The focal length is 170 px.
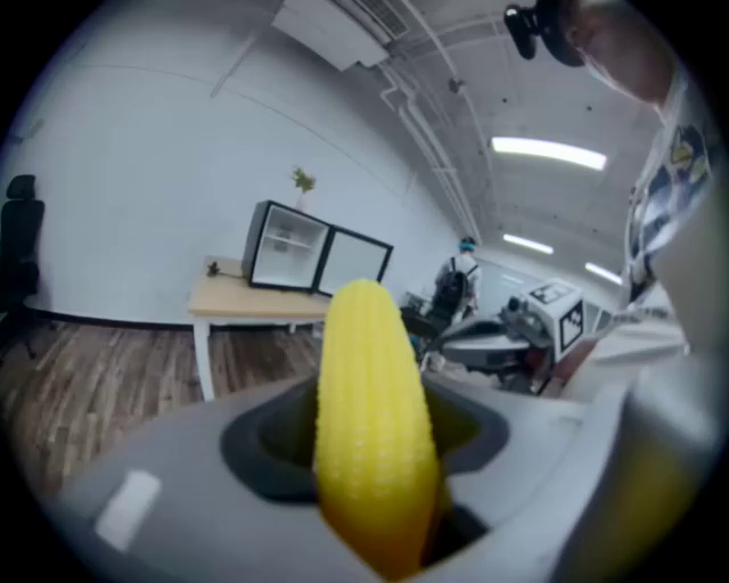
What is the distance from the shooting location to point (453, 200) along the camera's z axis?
2885mm

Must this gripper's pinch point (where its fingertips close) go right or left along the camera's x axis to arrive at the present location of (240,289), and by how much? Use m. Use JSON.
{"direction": "left", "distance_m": 0.644}

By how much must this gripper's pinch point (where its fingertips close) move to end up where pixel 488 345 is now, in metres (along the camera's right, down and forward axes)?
(0.129, 0.008, 0.055)

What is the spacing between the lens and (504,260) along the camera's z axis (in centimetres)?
387.3

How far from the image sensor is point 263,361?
1.249 m

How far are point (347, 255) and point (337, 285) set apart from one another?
7.79 inches

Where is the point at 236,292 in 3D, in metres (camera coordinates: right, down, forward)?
(-0.630, 0.003, 0.718)

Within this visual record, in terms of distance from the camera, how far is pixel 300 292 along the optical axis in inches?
41.87

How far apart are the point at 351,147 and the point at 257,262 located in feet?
5.548

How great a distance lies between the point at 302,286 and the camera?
3.434 ft

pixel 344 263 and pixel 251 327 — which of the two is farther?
pixel 251 327

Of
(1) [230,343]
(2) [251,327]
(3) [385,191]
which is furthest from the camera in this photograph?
(3) [385,191]

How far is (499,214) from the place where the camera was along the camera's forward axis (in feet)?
11.598

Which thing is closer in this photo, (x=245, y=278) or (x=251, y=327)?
(x=245, y=278)

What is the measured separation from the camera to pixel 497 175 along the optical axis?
93.39 inches

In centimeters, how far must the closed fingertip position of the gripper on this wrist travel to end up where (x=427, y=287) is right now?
407.5

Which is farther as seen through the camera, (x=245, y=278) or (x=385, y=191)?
(x=385, y=191)

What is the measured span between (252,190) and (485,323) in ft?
5.512

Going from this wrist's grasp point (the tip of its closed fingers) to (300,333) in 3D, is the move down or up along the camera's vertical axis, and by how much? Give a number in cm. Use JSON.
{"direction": "down", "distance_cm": 42.9}

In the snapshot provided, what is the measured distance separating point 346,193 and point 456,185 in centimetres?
187.2

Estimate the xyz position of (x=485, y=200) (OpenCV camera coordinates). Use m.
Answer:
(2.898, -2.198, 3.379)

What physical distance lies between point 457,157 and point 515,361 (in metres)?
3.561

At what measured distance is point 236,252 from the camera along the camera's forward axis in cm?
121.7

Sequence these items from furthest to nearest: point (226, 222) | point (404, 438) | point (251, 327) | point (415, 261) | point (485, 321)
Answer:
1. point (415, 261)
2. point (251, 327)
3. point (226, 222)
4. point (485, 321)
5. point (404, 438)

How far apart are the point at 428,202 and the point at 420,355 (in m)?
2.755

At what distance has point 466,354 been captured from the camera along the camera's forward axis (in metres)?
0.171

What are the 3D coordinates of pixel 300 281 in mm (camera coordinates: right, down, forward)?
(-439, -64, 1097)
